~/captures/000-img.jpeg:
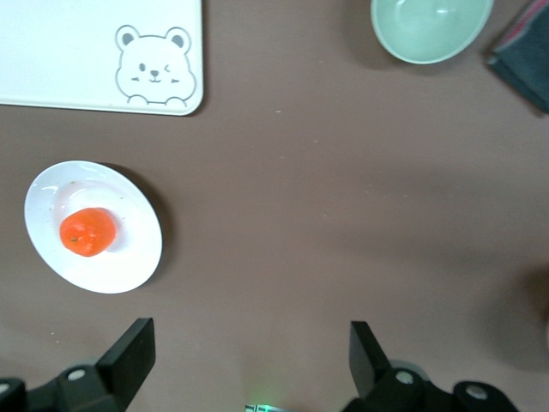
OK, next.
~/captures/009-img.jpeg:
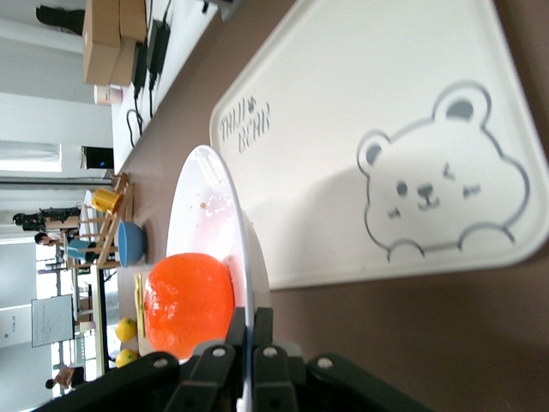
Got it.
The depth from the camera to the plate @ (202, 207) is 262 mm.
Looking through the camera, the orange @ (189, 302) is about 211 mm away.
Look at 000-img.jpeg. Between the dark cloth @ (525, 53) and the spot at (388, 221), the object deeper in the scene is the spot at (388, 221).
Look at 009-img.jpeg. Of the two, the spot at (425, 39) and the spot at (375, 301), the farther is the spot at (375, 301).
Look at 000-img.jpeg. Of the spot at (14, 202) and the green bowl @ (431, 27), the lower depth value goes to the green bowl @ (431, 27).
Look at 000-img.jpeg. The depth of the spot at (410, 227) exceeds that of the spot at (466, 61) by 80 mm.
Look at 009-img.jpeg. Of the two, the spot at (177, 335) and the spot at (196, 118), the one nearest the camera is the spot at (177, 335).
